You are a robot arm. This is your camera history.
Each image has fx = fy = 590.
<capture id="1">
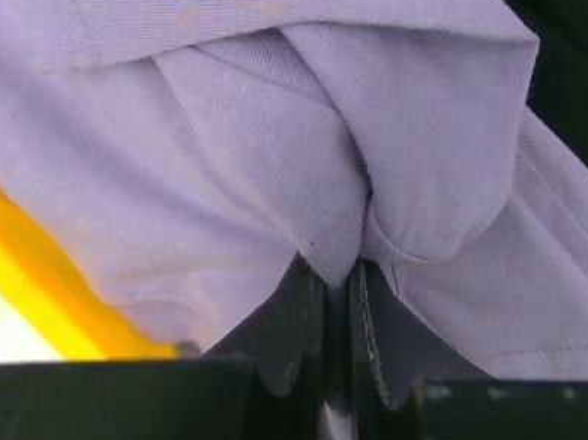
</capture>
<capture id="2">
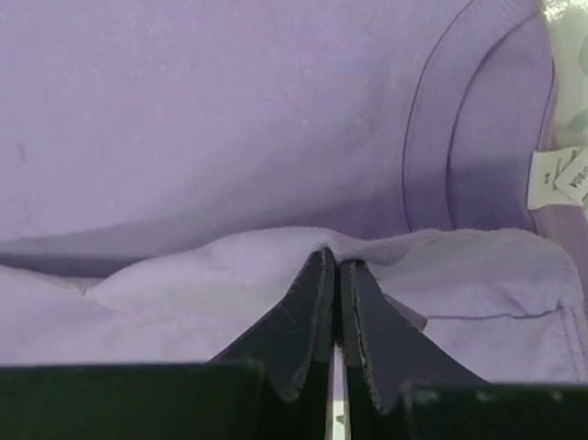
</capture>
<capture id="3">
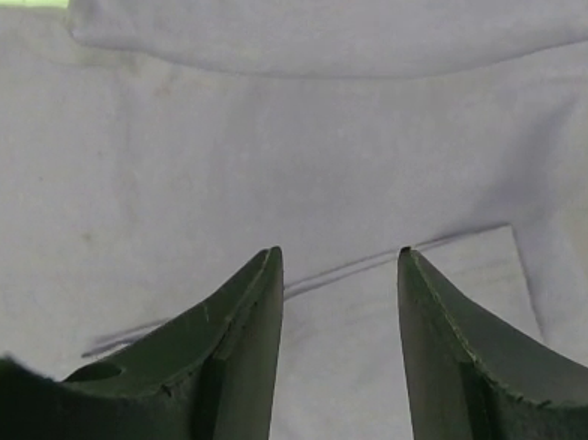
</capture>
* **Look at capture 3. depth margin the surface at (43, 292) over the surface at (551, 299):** 35 millimetres
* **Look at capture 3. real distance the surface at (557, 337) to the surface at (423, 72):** 122 millimetres
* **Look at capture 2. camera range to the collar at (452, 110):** 253 millimetres
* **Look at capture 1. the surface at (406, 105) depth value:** 118 millimetres
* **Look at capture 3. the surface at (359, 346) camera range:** 252 millimetres
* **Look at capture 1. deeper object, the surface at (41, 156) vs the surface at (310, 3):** The surface at (41, 156)
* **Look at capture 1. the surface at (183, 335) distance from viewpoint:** 195 millimetres
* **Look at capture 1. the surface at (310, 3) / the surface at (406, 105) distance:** 27 millimetres
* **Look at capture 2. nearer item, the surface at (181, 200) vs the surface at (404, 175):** The surface at (404, 175)
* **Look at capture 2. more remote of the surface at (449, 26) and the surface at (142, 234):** The surface at (142, 234)
